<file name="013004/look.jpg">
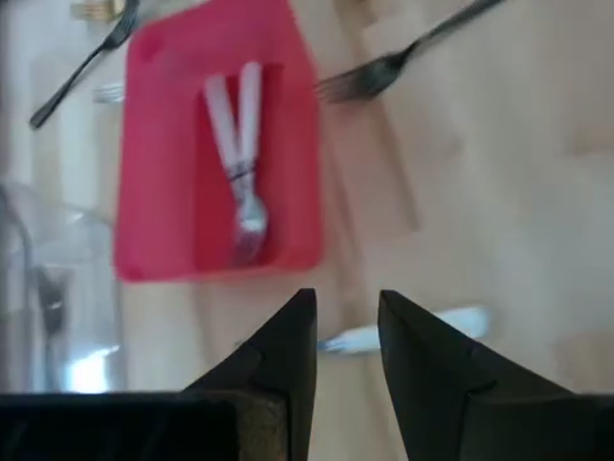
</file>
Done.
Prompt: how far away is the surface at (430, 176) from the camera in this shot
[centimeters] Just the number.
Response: 26.1

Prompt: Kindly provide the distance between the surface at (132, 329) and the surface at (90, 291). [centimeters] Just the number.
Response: 6.0

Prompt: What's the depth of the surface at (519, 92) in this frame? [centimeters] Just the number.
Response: 25.0

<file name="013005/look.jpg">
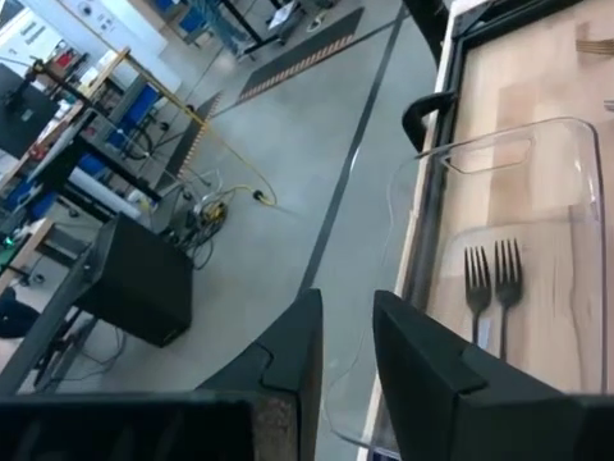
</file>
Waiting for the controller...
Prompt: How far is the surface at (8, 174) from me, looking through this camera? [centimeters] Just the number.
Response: 448.5

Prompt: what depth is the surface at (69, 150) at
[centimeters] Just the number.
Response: 287.0

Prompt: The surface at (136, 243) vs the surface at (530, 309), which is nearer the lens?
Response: surface at (530, 309)

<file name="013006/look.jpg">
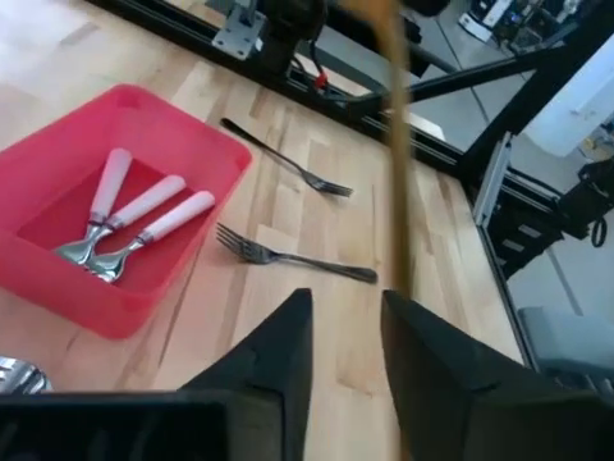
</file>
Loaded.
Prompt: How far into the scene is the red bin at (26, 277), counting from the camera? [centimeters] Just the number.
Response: 24.2

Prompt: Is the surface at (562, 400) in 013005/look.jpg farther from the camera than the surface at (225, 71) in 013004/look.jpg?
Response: No

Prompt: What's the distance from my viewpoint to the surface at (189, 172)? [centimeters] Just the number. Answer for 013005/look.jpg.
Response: 375.9

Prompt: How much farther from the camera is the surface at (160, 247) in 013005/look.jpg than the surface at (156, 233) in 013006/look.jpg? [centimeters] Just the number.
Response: 218.7

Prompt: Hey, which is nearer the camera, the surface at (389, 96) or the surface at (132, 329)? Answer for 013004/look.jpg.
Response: surface at (389, 96)

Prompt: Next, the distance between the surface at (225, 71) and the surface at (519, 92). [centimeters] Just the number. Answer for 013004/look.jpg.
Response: 21.6

